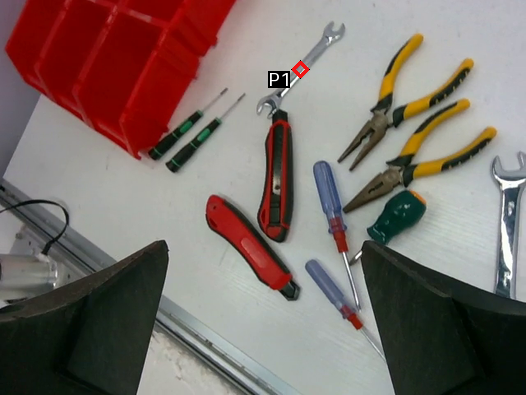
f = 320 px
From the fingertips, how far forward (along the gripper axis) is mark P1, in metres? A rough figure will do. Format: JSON {"value_m": 0.31}
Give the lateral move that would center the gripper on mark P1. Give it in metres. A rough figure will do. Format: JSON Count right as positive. {"right_m": 0.05}
